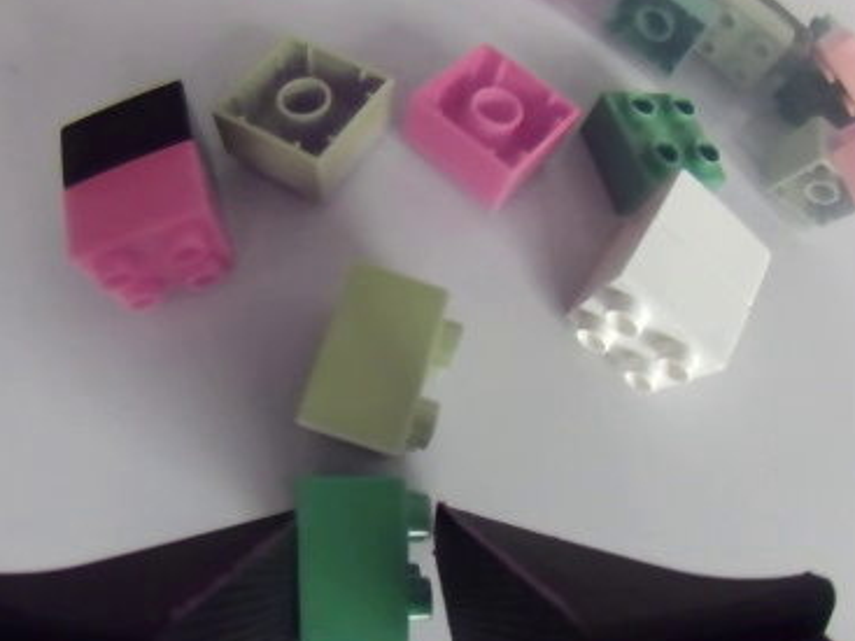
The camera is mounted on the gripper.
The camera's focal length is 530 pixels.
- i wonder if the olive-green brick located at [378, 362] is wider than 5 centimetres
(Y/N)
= N
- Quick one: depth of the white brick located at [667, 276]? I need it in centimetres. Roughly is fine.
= 10
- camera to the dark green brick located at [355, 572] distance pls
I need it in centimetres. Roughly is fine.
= 9
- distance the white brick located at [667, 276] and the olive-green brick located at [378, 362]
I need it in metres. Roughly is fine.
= 0.06
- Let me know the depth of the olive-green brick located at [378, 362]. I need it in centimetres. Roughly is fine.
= 9
